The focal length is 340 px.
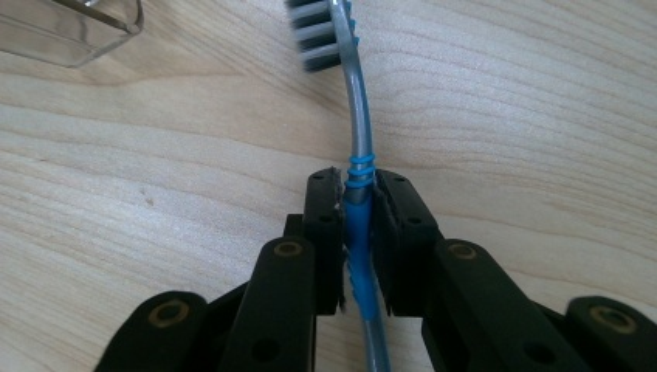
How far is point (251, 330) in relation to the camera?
2.02 inches

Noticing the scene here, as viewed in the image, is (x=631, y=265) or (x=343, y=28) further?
(x=631, y=265)

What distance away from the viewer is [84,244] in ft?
0.403

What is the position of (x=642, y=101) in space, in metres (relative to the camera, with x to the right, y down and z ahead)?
(0.107, -0.029, 0.114)

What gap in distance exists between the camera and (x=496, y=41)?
114mm

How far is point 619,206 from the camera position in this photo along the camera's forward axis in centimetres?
11.7

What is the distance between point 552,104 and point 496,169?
0.029 metres

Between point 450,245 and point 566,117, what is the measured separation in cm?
7.9

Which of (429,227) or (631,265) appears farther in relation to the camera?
(631,265)

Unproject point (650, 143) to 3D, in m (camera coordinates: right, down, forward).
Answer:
(0.111, -0.015, 0.115)

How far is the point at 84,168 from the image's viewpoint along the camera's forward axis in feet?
0.397

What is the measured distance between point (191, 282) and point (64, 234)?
1.97 inches

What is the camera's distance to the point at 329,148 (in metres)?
0.118

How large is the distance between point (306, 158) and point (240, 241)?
0.038 m

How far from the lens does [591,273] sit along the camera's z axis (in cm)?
11.9

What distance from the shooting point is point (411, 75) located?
0.116 m

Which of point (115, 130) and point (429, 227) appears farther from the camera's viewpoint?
point (115, 130)

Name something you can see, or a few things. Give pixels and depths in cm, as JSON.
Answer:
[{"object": "toothbrush", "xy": [357, 132], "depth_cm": 8.9}]
